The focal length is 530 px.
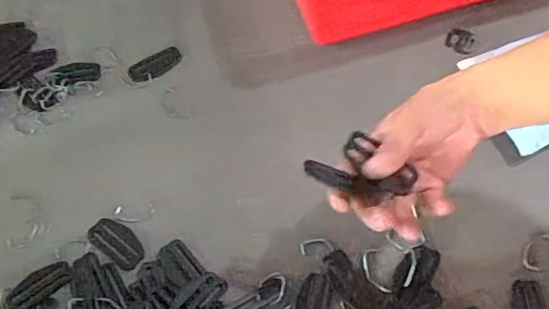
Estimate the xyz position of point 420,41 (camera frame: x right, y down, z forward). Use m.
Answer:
(0.160, -0.124, 0.585)

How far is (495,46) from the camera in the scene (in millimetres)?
555

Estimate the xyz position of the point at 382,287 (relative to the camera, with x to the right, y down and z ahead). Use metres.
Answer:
(0.091, 0.111, 0.448)

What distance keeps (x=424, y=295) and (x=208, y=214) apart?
0.667ft

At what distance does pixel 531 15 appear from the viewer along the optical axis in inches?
23.37

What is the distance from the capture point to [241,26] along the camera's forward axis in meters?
0.619

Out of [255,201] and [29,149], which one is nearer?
[255,201]

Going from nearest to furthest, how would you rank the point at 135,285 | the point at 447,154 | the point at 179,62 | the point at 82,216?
the point at 447,154, the point at 135,285, the point at 82,216, the point at 179,62

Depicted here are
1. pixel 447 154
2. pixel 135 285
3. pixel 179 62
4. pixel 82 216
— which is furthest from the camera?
pixel 179 62

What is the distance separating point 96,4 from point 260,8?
0.662ft

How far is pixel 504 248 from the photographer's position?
1.495 feet

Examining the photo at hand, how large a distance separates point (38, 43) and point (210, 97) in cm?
22.5

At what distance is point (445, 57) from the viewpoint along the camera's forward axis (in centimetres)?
57.0

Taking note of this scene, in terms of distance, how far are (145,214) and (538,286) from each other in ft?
1.143

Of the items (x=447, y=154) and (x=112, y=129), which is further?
(x=112, y=129)

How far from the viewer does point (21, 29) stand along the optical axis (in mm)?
632

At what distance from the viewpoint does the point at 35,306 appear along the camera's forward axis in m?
0.461

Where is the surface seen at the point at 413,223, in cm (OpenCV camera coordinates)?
(9.1, 4.5, 34.9)

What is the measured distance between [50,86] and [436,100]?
0.419 m

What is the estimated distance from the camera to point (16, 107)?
22.70 inches

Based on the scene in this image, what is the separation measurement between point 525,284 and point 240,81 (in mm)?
337

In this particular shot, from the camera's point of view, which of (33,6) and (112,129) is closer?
(112,129)

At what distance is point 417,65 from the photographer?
571 millimetres
